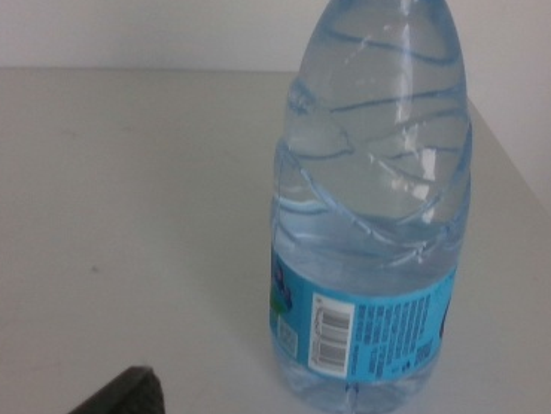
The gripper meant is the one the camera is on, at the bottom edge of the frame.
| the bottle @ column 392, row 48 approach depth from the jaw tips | 9.2 cm |
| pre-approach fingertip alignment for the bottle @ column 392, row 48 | right by 0.9 cm, then up by 5.4 cm |
